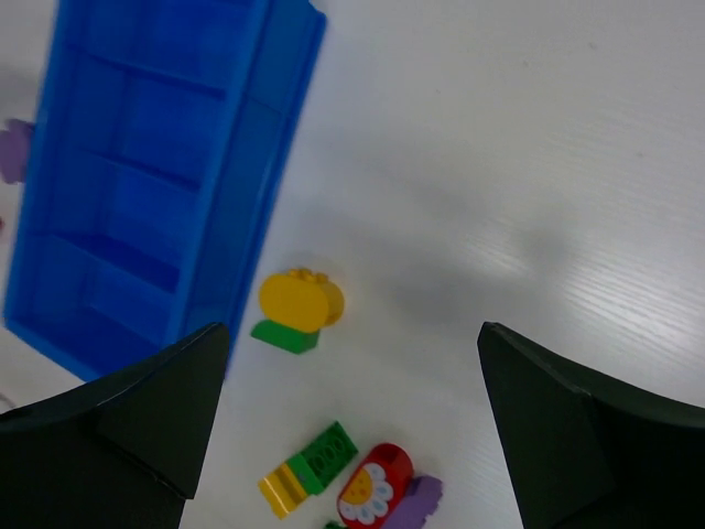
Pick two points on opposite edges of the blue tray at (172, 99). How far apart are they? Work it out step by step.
Physical span ≈ 20.8 cm
Edge pixels: (31, 158), (272, 205)
Span in the image = sqrt((272 - 31)^2 + (205 - 158)^2) = 246 px
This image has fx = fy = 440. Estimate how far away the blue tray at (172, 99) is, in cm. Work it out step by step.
Distance = focal length * physical span / span in the image = 440 * 20.8 / 246 = 37.2 cm
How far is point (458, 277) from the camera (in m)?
0.319
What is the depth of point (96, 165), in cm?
40.9
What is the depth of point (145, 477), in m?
0.091
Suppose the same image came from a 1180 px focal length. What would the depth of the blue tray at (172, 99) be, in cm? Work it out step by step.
Distance = focal length * physical span / span in the image = 1180 * 20.8 / 246 = 99.8 cm
